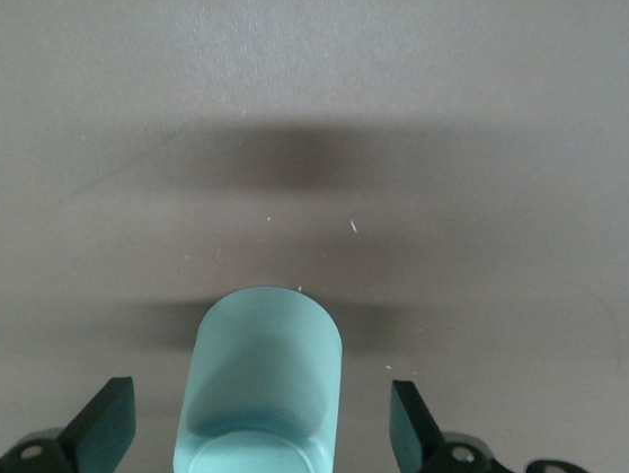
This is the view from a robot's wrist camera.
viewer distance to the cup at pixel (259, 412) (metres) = 0.14
